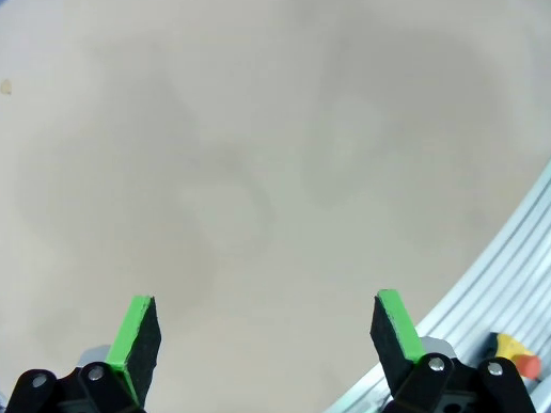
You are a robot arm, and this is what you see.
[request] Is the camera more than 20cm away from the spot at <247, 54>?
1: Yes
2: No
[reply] 1
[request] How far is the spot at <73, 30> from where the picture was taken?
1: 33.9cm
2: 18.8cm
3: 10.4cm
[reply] 1
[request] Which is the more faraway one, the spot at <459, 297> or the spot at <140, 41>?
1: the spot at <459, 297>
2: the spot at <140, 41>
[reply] 1
